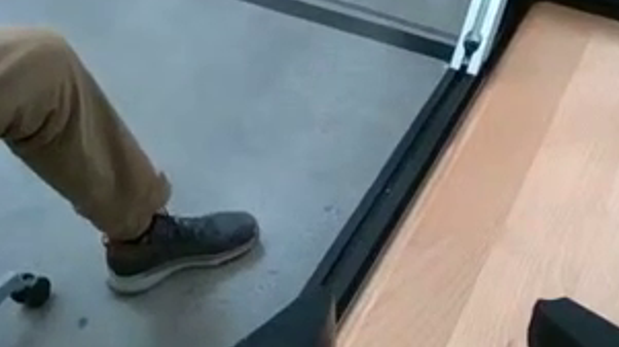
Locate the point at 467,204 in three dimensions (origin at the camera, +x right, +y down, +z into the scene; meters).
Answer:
(0.091, 0.018, 0.373)

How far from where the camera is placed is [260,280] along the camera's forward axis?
4.377 ft

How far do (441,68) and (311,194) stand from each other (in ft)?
1.705

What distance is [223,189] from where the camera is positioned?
150.2 cm

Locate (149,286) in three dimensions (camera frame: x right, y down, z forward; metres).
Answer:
(-0.308, 0.222, 1.326)

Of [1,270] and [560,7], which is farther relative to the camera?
[1,270]

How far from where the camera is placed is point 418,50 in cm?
177.7

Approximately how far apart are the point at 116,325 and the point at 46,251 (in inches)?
10.04

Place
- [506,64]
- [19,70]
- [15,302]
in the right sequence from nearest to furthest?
[506,64] → [19,70] → [15,302]

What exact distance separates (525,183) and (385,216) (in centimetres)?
8.6

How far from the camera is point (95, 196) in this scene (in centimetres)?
110.7

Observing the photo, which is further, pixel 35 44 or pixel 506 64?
pixel 35 44

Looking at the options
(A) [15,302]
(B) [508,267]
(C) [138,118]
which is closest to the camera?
(B) [508,267]

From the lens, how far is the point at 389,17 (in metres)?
1.886

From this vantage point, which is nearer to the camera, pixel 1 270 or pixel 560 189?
pixel 560 189

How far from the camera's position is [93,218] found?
117.3 centimetres

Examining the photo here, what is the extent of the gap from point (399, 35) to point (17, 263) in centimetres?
109.2

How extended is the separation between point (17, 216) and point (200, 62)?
23.70 inches

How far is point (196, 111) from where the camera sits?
168.1 centimetres

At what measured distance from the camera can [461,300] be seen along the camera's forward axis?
33.2 cm

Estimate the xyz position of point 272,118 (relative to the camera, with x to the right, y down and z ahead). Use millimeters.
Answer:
(-84, -133, 1649)

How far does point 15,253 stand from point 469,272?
1295mm

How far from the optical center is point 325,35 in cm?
184.8
